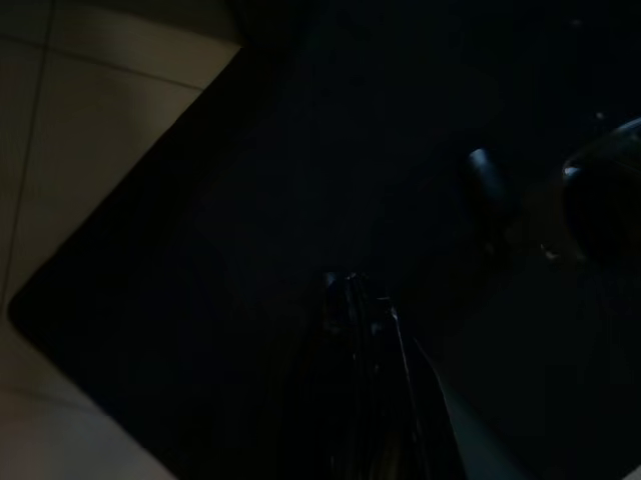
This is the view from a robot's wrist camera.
Using depth, how far is the spot at (45, 35) from the spot at (34, 395) in centimetres?
About 62.2 centimetres
For this image, is the spot at (143, 71) less than 40 centimetres away from the camera?
No
Depth ordering question: the spot at (46, 419) in front of the spot at (324, 252) relative to the camera?
No
How far from the spot at (46, 419) is the spot at (143, 71) in centimetres?
About 65.0 centimetres
